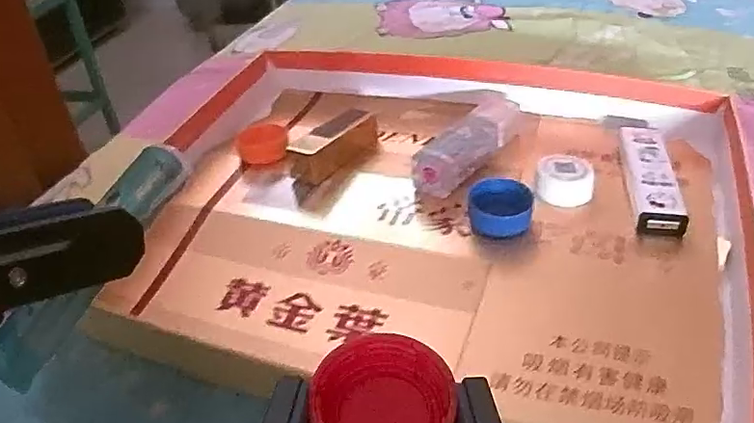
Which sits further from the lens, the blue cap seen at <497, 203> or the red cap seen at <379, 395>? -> The blue cap.
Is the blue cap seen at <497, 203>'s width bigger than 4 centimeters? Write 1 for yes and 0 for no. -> 0
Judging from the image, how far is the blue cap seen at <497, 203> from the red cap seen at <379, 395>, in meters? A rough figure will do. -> 0.17 meters.
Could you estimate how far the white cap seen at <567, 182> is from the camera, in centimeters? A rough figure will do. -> 27 centimeters.
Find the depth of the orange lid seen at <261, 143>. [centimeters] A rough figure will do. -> 33 centimeters.
